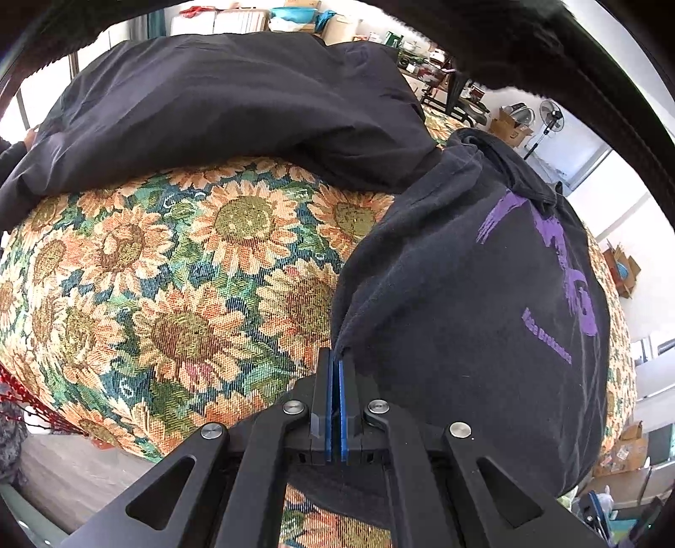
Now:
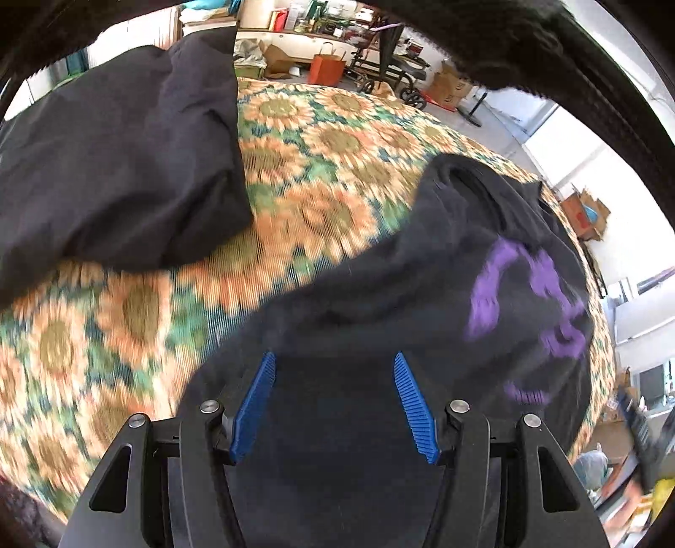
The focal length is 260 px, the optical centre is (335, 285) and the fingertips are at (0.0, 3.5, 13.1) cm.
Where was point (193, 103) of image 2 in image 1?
[388, 94]
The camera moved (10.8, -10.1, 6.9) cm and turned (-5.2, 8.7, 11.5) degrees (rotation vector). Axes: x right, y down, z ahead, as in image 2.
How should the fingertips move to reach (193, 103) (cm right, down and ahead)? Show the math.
Same point in image 1: (388, 94)
Lens distortion: too large to triangulate
Depth: about 17.0 cm
Right of the camera: about -13.3 cm
Down from the camera: about -17.0 cm
From the fingertips = (right, down, depth) - fingertips = (-13.3, -17.0, 17.0) - (0.0, 3.5, 13.1) = (-13.3, -20.5, 3.9) cm
Would the fingertips close on that exact spot? no
